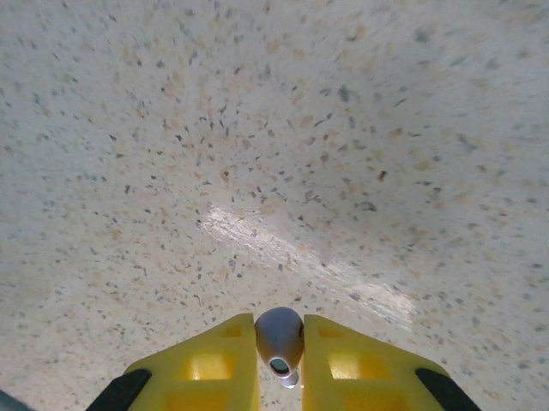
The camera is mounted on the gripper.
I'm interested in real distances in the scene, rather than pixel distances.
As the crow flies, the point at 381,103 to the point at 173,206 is 0.089 m.
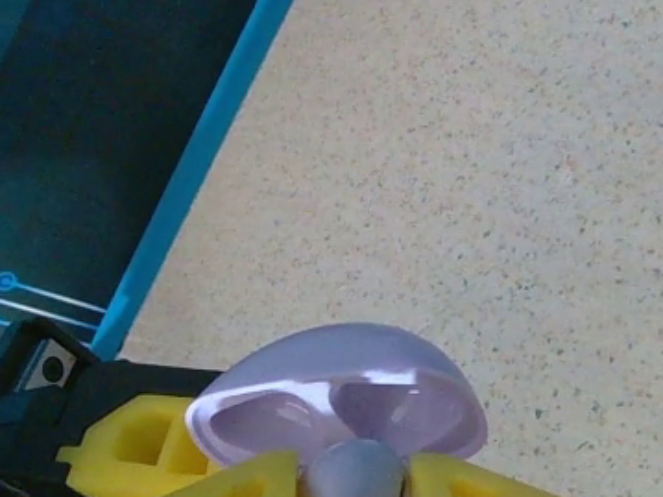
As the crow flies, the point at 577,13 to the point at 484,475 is 0.350 m.
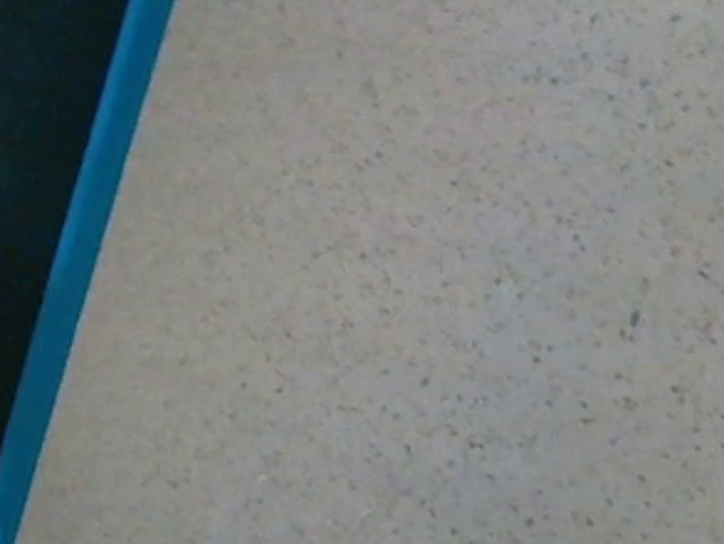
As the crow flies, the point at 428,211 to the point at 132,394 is 0.228 m.
